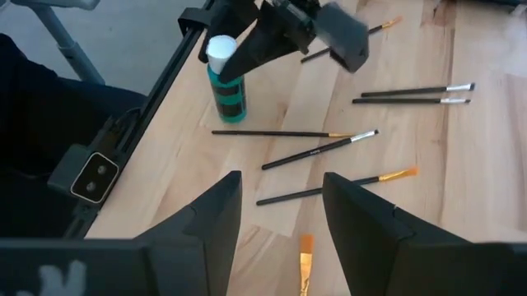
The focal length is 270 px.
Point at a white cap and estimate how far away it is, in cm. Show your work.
Position in the image: (222, 42)
Edge pixels: (209, 64), (228, 36)
Apparent span = sqrt((228 - 209)**2 + (64 - 36)**2) = 34 px
Physical span ~ 3.0 cm
Distance = focal length * physical span / apparent span = 270 * 3.0 / 34 = 23.8 cm
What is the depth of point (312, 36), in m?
0.216
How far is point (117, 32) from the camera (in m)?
1.442
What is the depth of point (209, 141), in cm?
30.7
